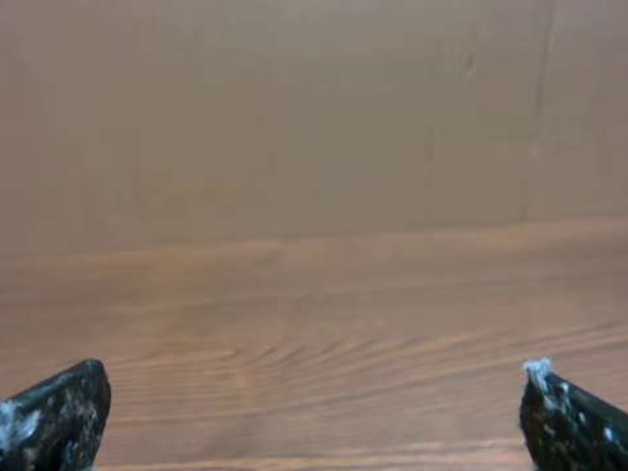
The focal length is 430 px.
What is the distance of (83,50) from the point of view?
0.541 meters

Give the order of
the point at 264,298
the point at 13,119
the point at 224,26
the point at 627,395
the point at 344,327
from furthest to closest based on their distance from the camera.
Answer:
the point at 13,119 → the point at 224,26 → the point at 264,298 → the point at 344,327 → the point at 627,395

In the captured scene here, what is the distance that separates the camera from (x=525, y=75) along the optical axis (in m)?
0.556

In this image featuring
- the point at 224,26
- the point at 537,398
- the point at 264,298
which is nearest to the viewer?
the point at 537,398

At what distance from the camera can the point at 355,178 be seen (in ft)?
1.990

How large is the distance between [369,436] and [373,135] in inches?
15.69

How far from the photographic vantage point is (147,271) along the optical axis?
0.580 metres

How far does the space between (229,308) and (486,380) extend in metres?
0.273

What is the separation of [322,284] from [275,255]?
0.108 m

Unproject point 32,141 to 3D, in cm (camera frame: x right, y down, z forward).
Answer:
(-38.6, -12.8, 58.4)

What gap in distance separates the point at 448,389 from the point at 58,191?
1.895ft

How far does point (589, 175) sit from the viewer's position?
0.607 meters

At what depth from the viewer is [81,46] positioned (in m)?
0.539

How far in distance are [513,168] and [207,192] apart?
44.0 cm

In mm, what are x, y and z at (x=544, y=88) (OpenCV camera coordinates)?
(311, -198, 562)

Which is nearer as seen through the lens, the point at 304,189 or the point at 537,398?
the point at 537,398

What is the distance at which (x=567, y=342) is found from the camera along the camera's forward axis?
1.253ft

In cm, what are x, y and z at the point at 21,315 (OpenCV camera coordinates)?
(-34.2, 9.4, 49.8)

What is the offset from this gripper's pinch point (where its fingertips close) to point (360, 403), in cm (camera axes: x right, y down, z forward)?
(3.7, 10.0, 24.2)

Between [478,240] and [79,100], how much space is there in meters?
0.570

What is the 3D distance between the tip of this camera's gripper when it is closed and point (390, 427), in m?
0.250

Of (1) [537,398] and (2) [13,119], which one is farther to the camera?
(2) [13,119]

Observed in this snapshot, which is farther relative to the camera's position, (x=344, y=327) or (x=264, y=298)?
(x=264, y=298)

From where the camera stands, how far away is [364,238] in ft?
2.030

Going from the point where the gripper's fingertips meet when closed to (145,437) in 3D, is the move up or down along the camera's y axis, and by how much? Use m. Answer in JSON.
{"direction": "down", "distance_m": 0.120}

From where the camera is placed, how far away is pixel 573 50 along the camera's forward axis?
54.4cm

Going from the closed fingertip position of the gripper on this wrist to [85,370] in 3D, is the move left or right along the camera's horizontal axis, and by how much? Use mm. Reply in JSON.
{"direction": "left", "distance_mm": 48}
